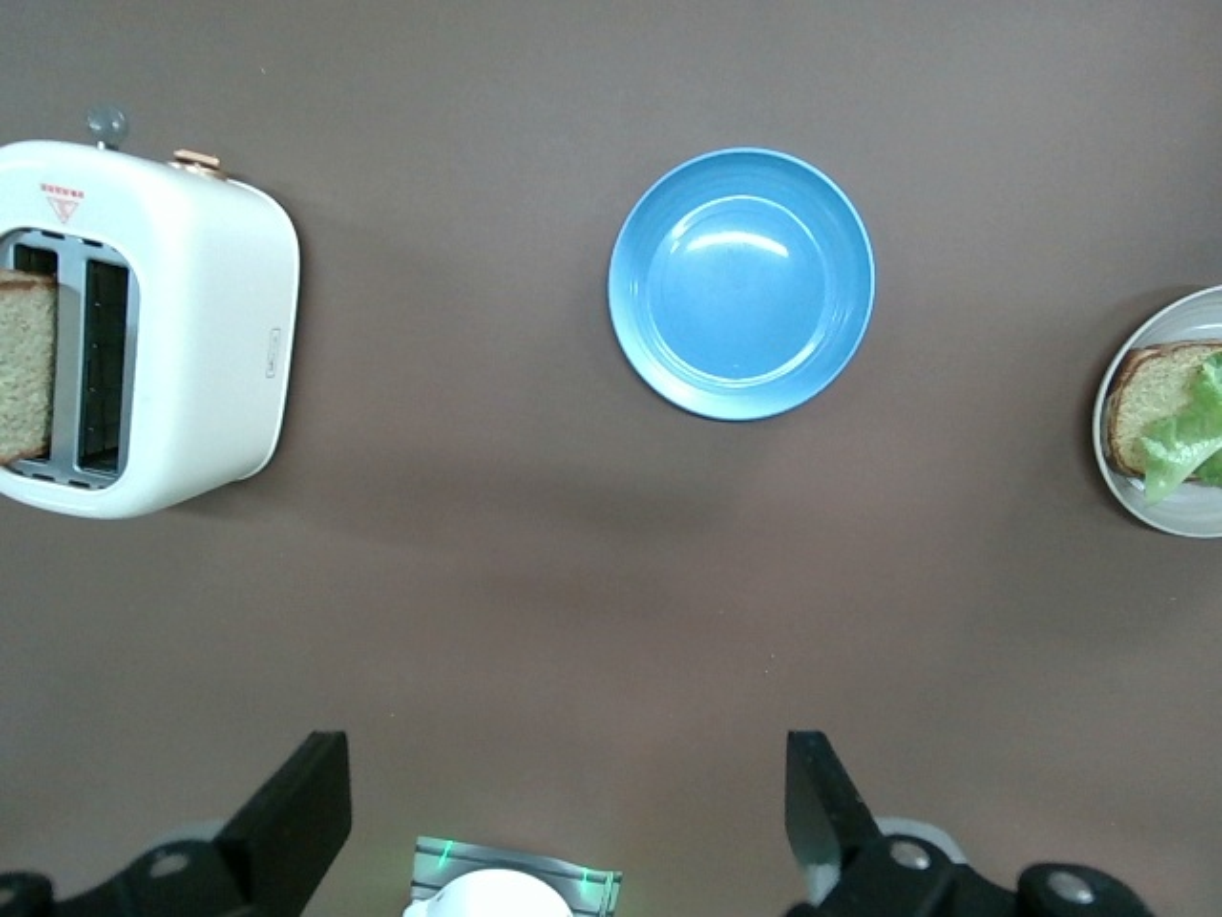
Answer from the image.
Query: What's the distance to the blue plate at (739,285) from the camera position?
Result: About 0.574 m.
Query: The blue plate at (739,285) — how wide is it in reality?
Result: About 0.197 m.
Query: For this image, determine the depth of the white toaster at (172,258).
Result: About 0.431 m.
